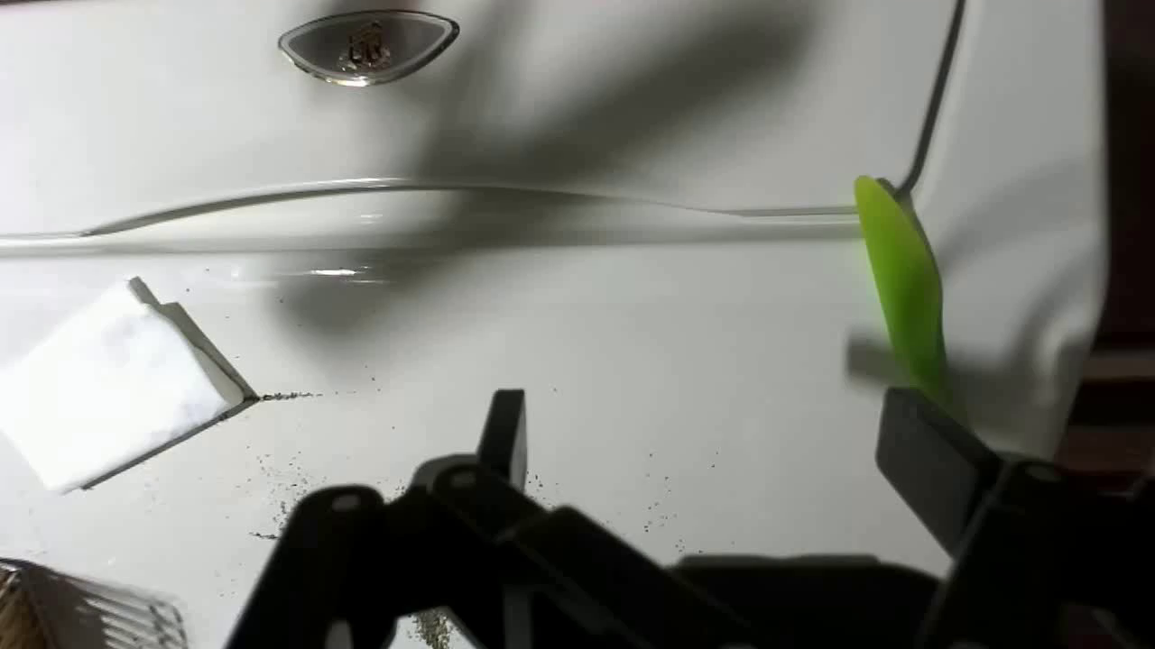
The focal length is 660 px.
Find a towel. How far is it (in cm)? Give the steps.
Location: (108, 396)
Endpoints: (65, 321), (159, 452)
Size in the image = √((159 - 65)² + (452 - 321)²) = 161 px
Physical size ≈ 9.0 cm
Distance from the camera = focal length × physical size / size in the image = 660 × 9.0 / 161 = 36.9 cm
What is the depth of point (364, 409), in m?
0.372
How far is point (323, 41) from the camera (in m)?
0.302
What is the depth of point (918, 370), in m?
0.304
